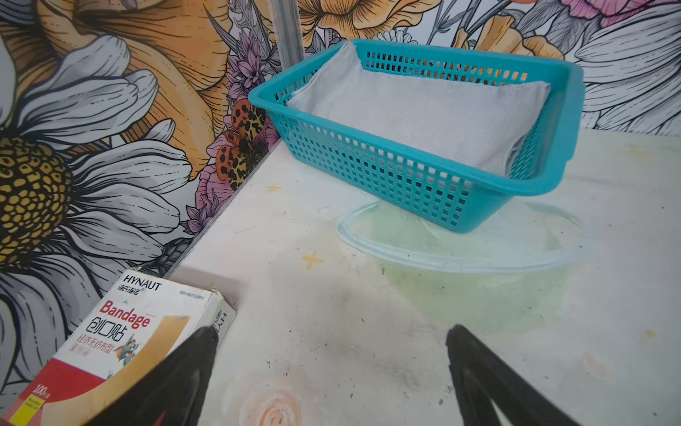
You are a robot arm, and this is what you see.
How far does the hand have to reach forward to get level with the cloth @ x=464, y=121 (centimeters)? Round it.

28 centimeters

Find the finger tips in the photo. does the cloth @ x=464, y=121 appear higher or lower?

higher

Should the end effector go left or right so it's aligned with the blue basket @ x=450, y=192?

right

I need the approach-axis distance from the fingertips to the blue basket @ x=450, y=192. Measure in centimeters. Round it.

14 centimeters

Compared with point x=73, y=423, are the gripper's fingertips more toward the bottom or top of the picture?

top

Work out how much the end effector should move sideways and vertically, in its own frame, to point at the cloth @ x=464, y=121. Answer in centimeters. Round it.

right by 19 centimeters; up by 4 centimeters

